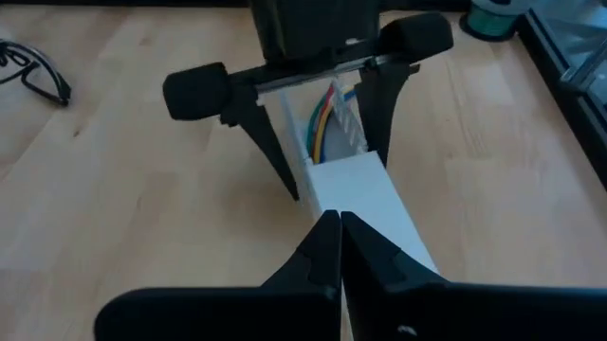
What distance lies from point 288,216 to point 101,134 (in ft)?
0.682

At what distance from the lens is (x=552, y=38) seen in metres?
0.341

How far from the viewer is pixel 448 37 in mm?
198

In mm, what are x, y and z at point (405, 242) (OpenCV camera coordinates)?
(55, 39, 175)

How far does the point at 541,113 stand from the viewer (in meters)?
0.306

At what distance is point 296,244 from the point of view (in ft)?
0.769

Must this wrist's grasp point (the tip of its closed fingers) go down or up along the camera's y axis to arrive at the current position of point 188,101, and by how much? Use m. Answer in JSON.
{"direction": "up", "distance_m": 0.060}

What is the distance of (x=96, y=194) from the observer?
0.864ft

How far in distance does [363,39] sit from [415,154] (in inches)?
6.05

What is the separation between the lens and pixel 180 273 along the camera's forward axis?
8.79 inches

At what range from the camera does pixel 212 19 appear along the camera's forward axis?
0.423 meters

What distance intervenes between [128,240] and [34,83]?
25.0 cm

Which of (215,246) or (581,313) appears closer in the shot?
(581,313)

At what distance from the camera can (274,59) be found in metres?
0.196

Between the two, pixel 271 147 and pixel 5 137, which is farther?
pixel 5 137

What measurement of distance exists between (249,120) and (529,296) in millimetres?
178

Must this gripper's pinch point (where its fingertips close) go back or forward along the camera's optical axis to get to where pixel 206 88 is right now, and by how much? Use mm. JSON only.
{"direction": "forward", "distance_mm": 73}

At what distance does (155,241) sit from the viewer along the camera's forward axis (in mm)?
238

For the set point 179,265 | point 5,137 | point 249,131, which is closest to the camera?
point 249,131

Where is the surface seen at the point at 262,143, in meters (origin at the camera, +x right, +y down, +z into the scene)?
(-0.030, -0.019, 0.205)

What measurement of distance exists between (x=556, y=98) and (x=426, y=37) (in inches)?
8.51

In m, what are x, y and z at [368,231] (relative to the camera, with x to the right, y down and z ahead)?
(0.017, 0.017, 0.086)

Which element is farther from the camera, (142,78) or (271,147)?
(142,78)

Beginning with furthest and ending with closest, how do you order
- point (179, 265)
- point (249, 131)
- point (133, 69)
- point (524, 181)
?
point (133, 69), point (524, 181), point (179, 265), point (249, 131)

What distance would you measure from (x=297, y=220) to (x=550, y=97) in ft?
0.968

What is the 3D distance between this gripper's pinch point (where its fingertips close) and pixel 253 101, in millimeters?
113

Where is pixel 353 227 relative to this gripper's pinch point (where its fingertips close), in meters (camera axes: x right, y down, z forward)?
(0.003, -0.002, -0.020)
